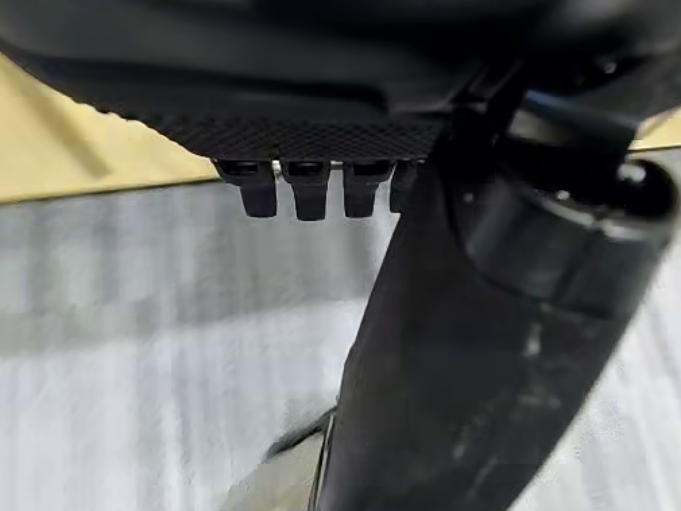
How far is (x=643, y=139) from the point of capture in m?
0.683

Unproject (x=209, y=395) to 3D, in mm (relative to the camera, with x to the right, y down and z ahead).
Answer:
(-178, 191, 554)

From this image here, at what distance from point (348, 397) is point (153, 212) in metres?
0.619

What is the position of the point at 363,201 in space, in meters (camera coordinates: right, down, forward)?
(0.009, -0.021, 0.162)

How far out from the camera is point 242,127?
72mm

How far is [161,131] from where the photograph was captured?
0.076 m

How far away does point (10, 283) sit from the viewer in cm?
57.8

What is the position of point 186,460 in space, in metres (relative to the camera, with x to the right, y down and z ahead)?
(-0.200, 0.267, 0.529)

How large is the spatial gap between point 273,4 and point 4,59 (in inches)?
16.63

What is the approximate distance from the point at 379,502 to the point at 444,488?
0.63 inches

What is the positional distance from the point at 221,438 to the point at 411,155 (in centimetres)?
55.4

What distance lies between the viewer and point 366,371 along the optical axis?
0.071 metres

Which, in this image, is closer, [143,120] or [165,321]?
[143,120]

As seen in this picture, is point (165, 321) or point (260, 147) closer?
point (260, 147)

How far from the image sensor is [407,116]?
0.200 ft

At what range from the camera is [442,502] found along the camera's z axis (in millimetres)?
72

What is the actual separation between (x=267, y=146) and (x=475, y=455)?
6.8 cm

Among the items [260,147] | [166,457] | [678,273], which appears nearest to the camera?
[260,147]

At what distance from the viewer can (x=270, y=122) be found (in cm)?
6.9

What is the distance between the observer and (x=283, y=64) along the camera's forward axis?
5.1 cm

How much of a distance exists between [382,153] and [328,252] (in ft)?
1.775

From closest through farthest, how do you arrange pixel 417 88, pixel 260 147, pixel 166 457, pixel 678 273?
pixel 417 88 → pixel 260 147 → pixel 166 457 → pixel 678 273

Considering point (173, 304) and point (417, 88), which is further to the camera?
point (173, 304)
